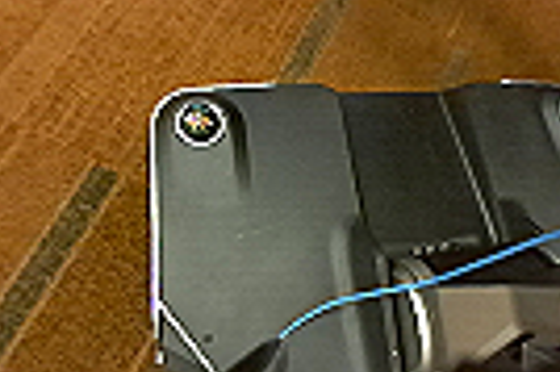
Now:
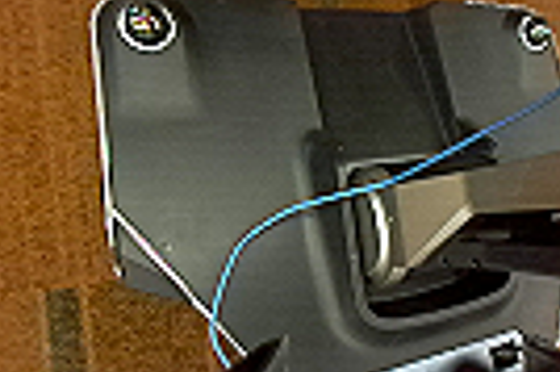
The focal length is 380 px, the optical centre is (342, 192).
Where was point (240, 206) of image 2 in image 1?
[280, 298]
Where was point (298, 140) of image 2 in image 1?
[337, 229]
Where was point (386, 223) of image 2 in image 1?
[428, 323]
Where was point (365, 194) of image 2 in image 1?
[406, 292]
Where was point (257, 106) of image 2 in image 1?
[298, 195]
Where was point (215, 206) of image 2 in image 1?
[256, 298]
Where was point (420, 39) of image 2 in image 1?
[457, 120]
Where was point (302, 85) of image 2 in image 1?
[342, 173]
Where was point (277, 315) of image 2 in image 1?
out of view
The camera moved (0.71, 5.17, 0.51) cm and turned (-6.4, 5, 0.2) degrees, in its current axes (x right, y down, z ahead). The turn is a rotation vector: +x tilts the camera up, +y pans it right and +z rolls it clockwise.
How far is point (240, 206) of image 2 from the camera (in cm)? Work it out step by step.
In image 1: (280, 298)
Lens distortion: small
With the camera's turn undone = (280, 298) rotated by (6.4, -5, -0.2) degrees = (248, 255)
Shift in y = 255 - 206 = 49 px
Pixels from centre = 255 - 192 = 63 px
Depth = (focal length × move down - pixels from centre × move ahead) / shift = (380 × 5.17 - 63 × 0.51) / 49 = (1964.6 - 32.13) / 49 = 1932.47 / 49 = 39.4 cm
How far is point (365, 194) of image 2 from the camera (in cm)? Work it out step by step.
In image 1: (406, 292)
Lens distortion: small
With the camera's turn undone = (406, 292) rotated by (6.4, -5, -0.2) degrees = (371, 247)
Shift in y = 247 - 194 = 53 px
Pixels from centre = 247 - 192 = 55 px
Depth = (focal length × move down - pixels from centre × move ahead) / shift = (380 × 5.17 - 55 × 0.51) / 53 = (1964.6 - 28.05) / 53 = 1936.55 / 53 = 36.5 cm
